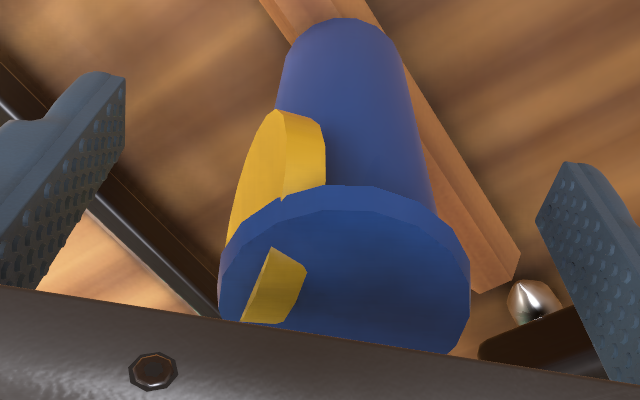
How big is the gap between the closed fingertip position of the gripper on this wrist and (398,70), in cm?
4.6

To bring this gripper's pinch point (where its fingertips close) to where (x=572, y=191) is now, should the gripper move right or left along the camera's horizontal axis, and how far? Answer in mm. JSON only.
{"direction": "right", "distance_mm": 56}

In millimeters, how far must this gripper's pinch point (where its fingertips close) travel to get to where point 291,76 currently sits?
38

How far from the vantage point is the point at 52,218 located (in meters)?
0.109

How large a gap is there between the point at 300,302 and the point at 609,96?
0.628ft

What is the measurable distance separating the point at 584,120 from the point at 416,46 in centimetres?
8.1

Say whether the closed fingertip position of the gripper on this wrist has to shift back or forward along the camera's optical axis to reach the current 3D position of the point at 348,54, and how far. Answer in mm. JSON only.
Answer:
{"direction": "forward", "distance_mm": 21}

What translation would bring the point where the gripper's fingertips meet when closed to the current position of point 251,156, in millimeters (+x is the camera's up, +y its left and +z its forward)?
(-2, 23, -10)

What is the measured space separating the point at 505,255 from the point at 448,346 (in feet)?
0.511

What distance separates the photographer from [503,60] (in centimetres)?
23.8

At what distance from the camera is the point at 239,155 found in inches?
10.50

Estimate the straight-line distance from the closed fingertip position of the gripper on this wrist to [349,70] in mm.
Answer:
26

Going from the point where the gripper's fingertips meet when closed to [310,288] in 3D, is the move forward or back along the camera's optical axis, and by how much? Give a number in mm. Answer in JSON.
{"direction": "back", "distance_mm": 40}

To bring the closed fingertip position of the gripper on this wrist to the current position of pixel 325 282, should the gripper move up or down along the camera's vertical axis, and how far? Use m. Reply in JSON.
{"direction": "down", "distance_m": 0.028}

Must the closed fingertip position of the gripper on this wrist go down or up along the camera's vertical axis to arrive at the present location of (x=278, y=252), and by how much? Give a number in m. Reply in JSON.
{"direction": "down", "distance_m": 0.022}

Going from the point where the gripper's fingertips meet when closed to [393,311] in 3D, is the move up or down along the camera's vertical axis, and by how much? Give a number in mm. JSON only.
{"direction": "down", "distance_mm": 34}

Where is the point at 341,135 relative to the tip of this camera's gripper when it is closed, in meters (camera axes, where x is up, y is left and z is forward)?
(0.002, 0.001, -0.021)

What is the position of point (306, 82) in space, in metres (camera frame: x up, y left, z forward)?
(0.032, 0.004, 0.162)

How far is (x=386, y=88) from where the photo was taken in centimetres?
16.0

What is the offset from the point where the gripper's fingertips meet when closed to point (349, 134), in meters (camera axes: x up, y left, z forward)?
(0.003, 0.000, -0.021)
